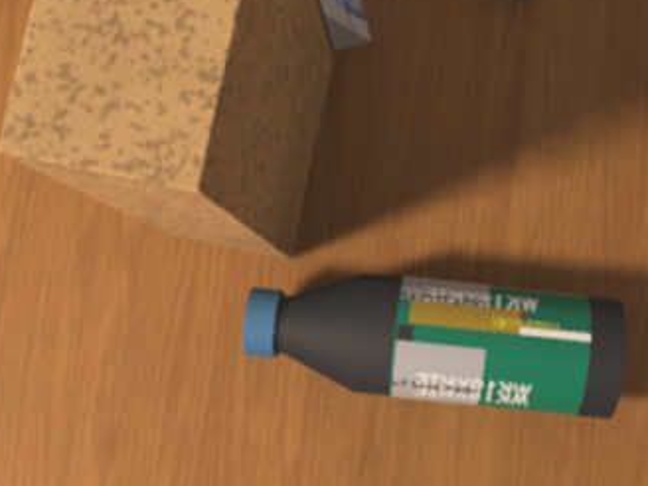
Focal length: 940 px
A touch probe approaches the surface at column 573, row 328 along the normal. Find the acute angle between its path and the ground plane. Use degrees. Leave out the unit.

67

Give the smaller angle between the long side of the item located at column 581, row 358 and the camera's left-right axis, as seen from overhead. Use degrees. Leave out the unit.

6

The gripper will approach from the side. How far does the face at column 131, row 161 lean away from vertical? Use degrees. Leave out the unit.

90

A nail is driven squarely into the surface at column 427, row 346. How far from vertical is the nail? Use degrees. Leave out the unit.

7

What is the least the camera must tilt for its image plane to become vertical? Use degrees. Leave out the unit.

81

